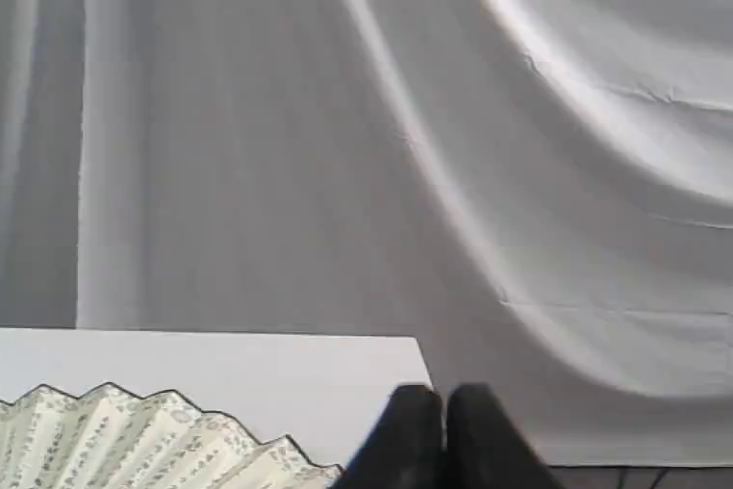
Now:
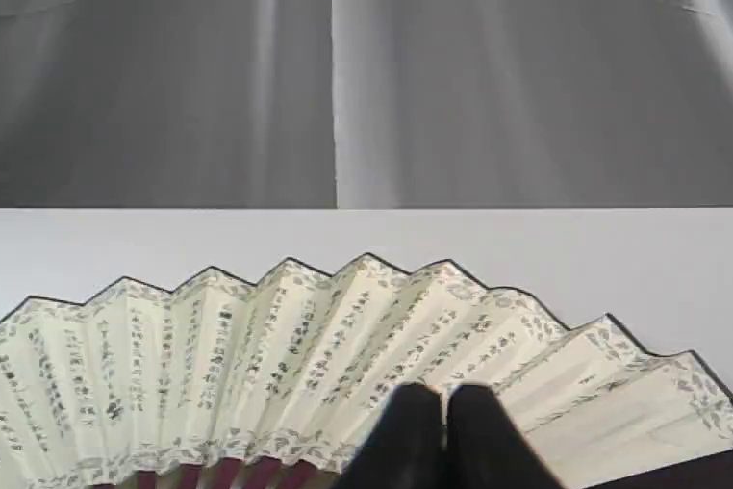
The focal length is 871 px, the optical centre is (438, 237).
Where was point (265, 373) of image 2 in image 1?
[24, 488]
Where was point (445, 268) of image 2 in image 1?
[170, 396]
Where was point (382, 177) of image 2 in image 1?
[127, 256]
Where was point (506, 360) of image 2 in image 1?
[210, 472]
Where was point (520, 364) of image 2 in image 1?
[221, 474]
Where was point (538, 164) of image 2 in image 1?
[273, 252]
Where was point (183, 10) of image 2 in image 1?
out of view
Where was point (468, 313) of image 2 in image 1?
[185, 434]
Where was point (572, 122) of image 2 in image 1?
[304, 219]
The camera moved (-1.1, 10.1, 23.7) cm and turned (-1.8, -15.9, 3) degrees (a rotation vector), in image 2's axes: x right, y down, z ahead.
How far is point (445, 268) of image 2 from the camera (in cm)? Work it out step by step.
Match in image 1: (170, 396)
Lens distortion: small
With the camera's turn undone = (170, 396) rotated by (1.8, 15.9, -3) degrees = (428, 369)
Shift in y = 369 − 268 = 101 px
Pixels from centre = 369 − 237 = 132 px
Depth = (focal length × move down − pixels from centre × move ahead) / shift = (871 × 10.1 − 132 × 23.7) / 101 = (8797.1 − 3128.4) / 101 = 5668.7 / 101 = 56.1 cm
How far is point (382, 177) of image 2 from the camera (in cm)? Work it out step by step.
Match in image 1: (127, 256)
Lens distortion: small
With the camera's turn undone = (127, 256) rotated by (1.8, 15.9, -3) degrees = (382, 237)
Shift in y = 237 − 177 = 60 px
Pixels from centre = 237 − 237 = 0 px
Depth = (focal length × move down − pixels from centre × move ahead) / shift = (871 × 10.1 − 0 × 23.7) / 60 = (8797.1 − 0) / 60 = 8797.1 / 60 = 146.6 cm
